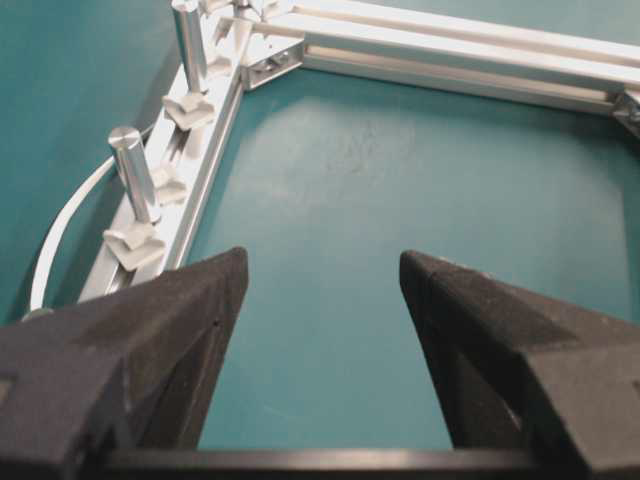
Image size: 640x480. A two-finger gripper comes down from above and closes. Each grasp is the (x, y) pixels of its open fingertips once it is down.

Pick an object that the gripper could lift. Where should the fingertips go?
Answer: [[86, 168], [191, 200]]

